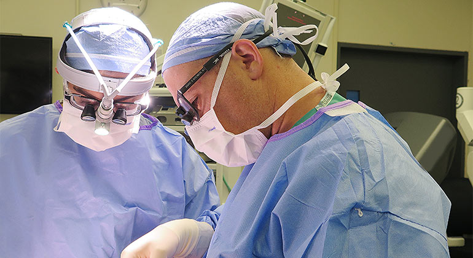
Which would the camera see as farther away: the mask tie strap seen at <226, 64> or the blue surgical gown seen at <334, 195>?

The mask tie strap.

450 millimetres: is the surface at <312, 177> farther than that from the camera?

Yes.

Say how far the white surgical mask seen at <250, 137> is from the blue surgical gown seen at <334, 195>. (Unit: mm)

About 227 millimetres.

